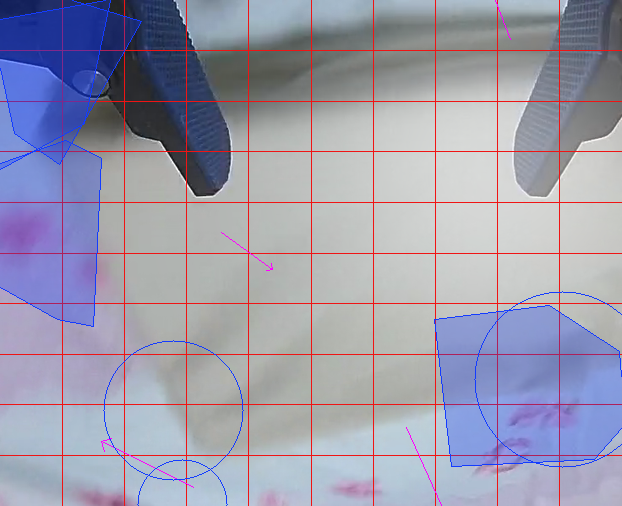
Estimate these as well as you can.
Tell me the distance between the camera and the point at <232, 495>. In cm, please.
46.2 cm or so.
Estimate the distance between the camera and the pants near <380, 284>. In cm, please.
Looks like 27.3 cm.
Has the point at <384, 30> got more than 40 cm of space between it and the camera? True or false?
False
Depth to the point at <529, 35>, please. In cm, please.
I'd say 19.1 cm.
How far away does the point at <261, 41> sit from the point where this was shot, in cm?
That's 19.8 cm.
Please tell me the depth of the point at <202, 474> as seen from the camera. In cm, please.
The depth is 42.9 cm.
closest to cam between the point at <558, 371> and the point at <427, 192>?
I'd say the point at <427, 192>.
